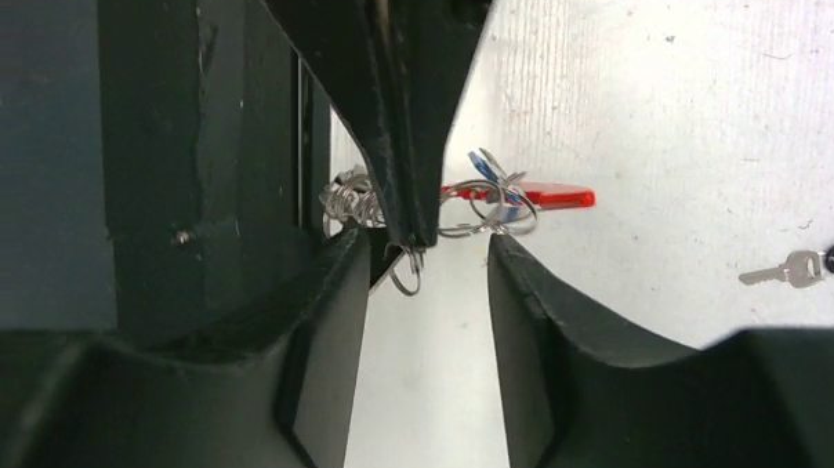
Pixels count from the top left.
### Which way should the plain silver key at (x=802, y=268) be pushed to move it toward the middle of the photo, right or left?
left

### To close up the packing gap between the gripper and the plain silver key at (x=802, y=268), which direction should the plain silver key at (x=802, y=268) be pushed, as seen from the camera, right or left?
left

